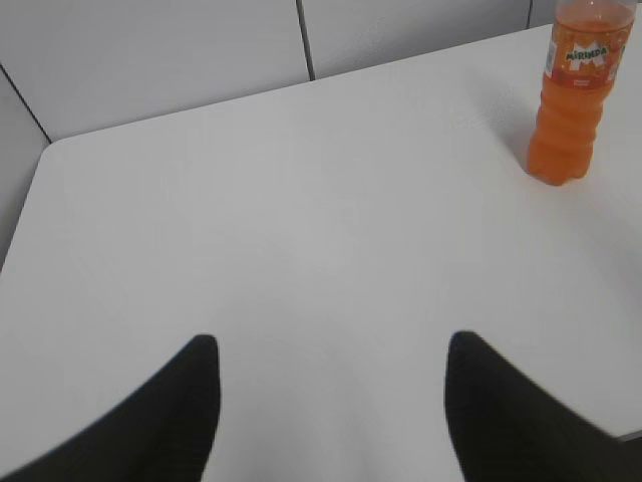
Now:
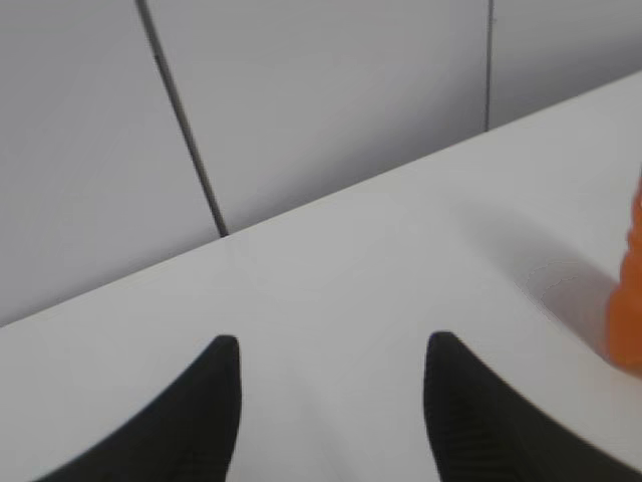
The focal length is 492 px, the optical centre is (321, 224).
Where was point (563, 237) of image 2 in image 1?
[533, 108]
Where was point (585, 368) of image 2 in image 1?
[506, 170]
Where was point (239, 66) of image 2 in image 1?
out of view
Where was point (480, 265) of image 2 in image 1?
[473, 116]
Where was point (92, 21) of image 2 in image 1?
out of view
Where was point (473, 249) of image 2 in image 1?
[473, 107]
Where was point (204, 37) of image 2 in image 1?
out of view
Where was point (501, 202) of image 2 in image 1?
[504, 83]
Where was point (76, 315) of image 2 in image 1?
[220, 110]
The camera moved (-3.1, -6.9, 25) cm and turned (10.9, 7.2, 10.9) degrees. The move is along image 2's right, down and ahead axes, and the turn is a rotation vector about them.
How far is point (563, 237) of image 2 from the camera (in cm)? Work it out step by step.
Match in image 1: (533, 108)
Lens distortion: small
Without the rotation = (533, 108) rotated by (-10.9, -7.2, -10.9) degrees = (443, 177)
Disparity in x = 443 - 563 = -120 px
Pixels from centre = 443 - 321 = 122 px
Depth = (focal length · move right - pixels from centre · move ahead) / disparity = (492 · (-3.1) - 122 · 25) / (-120) = (-1525.2 - 3050) / (-120) = -4575.2 / (-120) = 38.1 cm
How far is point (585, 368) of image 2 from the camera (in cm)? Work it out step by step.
Match in image 1: (506, 170)
Lens distortion: small
Without the rotation = (506, 170) rotated by (-10.9, -7.2, -10.9) degrees = (433, 237)
Disparity in x = 433 - 585 = -152 px
Pixels from centre = 433 - 321 = 112 px
Depth = (focal length · move right - pixels from centre · move ahead) / disparity = (492 · (-3.1) - 112 · 25) / (-152) = (-1525.2 - 2800) / (-152) = -4325.2 / (-152) = 28.5 cm
